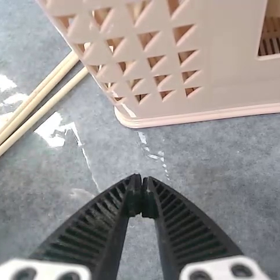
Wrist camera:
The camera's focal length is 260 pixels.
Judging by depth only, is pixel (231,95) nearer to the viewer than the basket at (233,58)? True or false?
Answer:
False
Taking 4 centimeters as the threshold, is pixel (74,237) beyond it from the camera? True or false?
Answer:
True
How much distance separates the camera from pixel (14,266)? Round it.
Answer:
7 centimeters
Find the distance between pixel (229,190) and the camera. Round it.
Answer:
16 centimeters
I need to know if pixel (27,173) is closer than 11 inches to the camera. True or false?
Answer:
True
